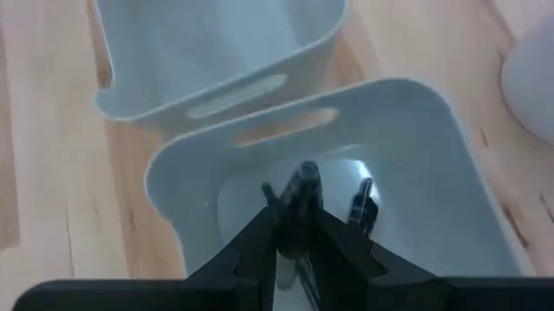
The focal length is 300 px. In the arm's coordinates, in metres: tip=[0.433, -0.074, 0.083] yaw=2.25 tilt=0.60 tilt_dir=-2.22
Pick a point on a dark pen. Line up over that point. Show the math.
Dark pen: at (300, 197)
Spot straight below the gripper: (291, 216)
Error right in the image ≈ 0.005 m
Error up in the image ≈ 0.004 m
Image right, in the arm's axes = (cos(yaw), sin(yaw)) = (cos(2.25), sin(2.25)) = (-0.628, 0.778)
Image up, in the arm's axes = (-sin(yaw), cos(yaw)) = (-0.778, -0.628)
Move = error right · image right + error up · image up = 0.005 · (-0.628, 0.778) + 0.004 · (-0.778, -0.628) = (-0.006, 0.001) m
Goal = tip + move = (0.433, -0.074) + (-0.006, 0.001) = (0.427, -0.073) m
Distance to move = √((-0.006)² + 0.001²) = 0.006 m
Lined up already (within 0.02 m)? 0.006 < 0.02, so yes
